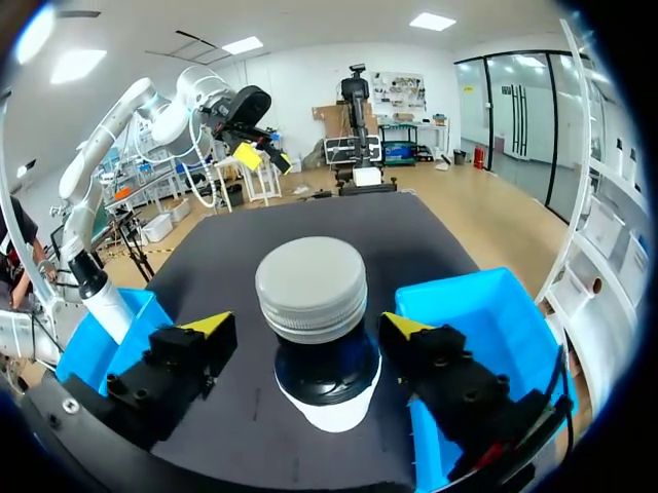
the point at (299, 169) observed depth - 3946 mm.
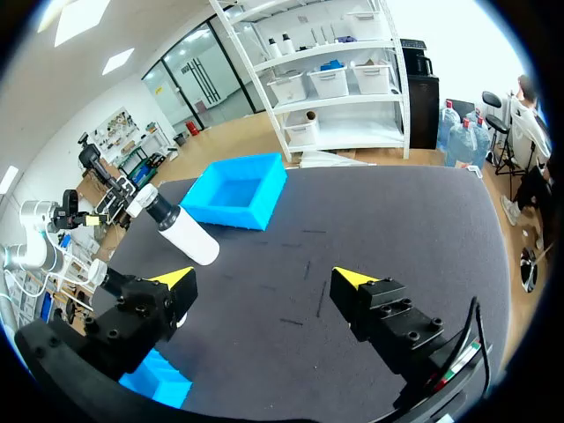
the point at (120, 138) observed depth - 3091 mm.
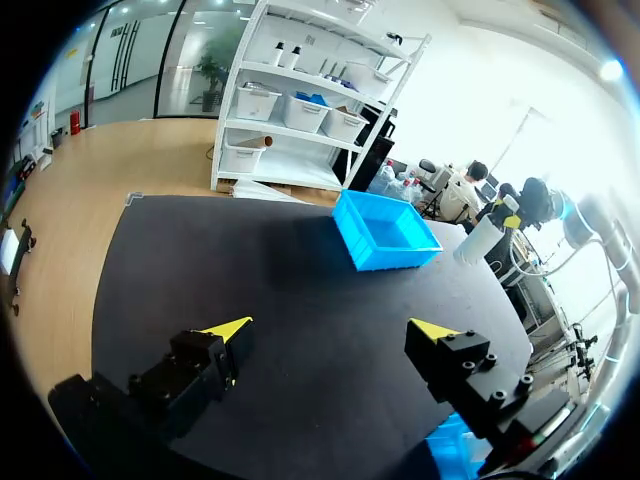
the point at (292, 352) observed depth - 253 mm.
